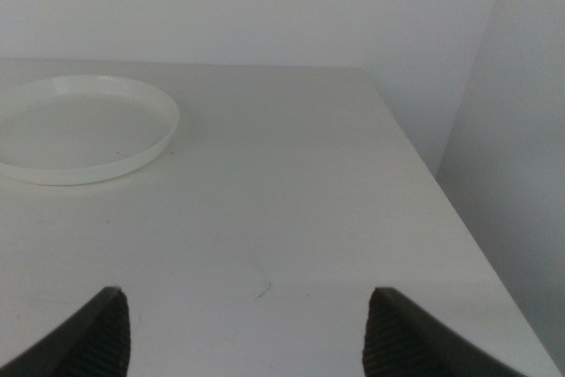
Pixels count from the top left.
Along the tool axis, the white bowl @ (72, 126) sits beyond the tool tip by 0.360 m.
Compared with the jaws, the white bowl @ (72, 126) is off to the left.
